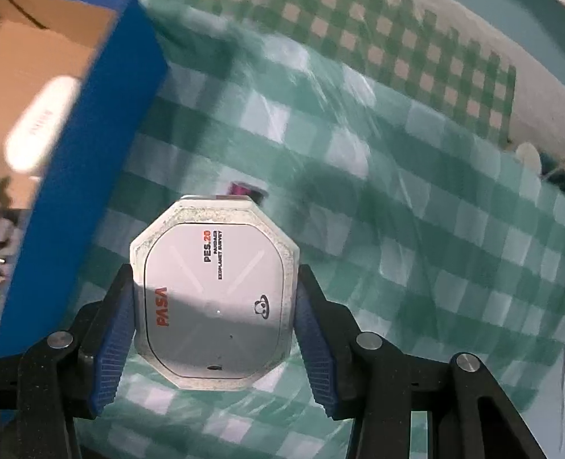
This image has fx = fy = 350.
So how far away from us is the green checked cloth near column 400, row 215 in this picture? Reply in plain English.
Answer: The camera depth at the green checked cloth near column 400, row 215 is 0.264 m.
Tell which is farther away: the spot at pixel column 484, row 345 or the cardboard box near column 69, row 169. Reply in plain English.
Answer: Between the spot at pixel column 484, row 345 and the cardboard box near column 69, row 169, the more distant from the lens is the spot at pixel column 484, row 345.
Which sits in front relative to the camera, the spot at pixel column 134, row 445 or the spot at pixel column 483, row 25? Reply in plain English.
Answer: Between the spot at pixel column 134, row 445 and the spot at pixel column 483, row 25, the one closer to the camera is the spot at pixel column 134, row 445.
The spot at pixel column 426, row 137 — depth? Reply in plain English.
Answer: Looking through the camera, the spot at pixel column 426, row 137 is about 0.263 m away.
The spot at pixel column 78, row 405 or the spot at pixel column 79, row 45: which one is nearer the camera? Reply in plain English.
Answer: Measured from the camera, the closer of the spot at pixel column 78, row 405 and the spot at pixel column 79, row 45 is the spot at pixel column 78, row 405.
